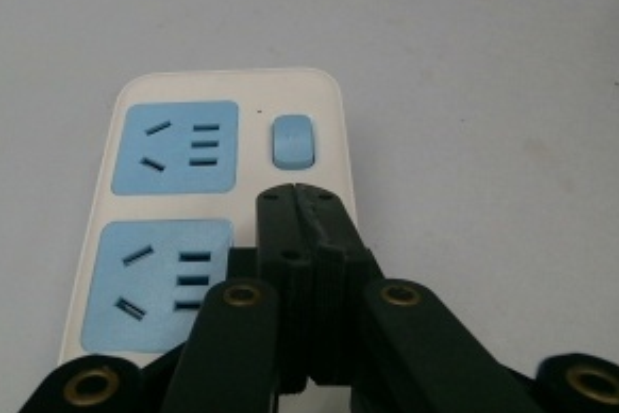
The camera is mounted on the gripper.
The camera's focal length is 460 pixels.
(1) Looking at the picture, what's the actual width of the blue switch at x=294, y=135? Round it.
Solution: 1 centimeter
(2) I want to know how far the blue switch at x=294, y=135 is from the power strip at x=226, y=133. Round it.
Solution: 2 centimeters
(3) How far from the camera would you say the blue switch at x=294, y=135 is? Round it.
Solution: 13 centimeters
